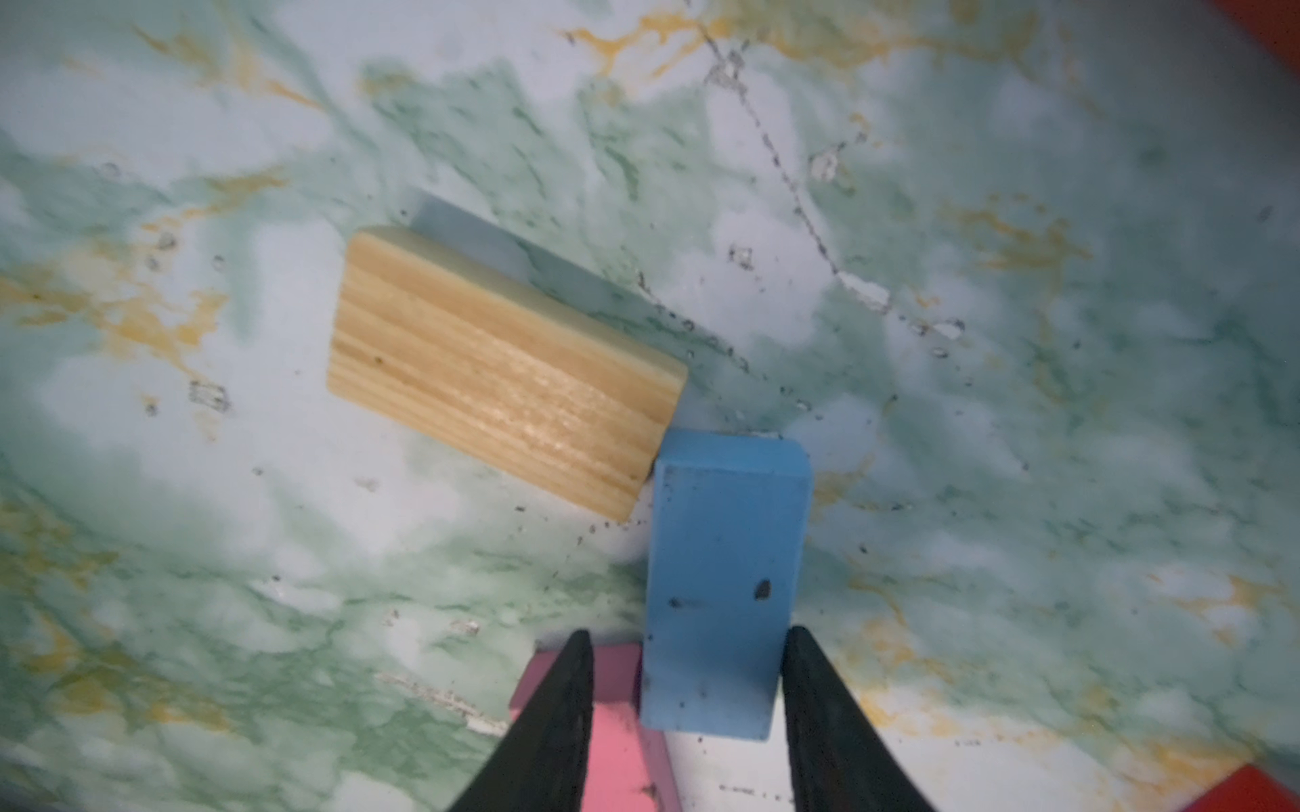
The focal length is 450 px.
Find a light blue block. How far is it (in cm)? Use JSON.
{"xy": [733, 486], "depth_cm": 8.1}
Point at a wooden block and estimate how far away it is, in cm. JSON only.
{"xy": [458, 350], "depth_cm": 7.9}
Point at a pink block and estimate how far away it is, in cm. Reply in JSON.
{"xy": [630, 768], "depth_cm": 10.2}
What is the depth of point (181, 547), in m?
0.113
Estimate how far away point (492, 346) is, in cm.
7.9
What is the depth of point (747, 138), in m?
0.080
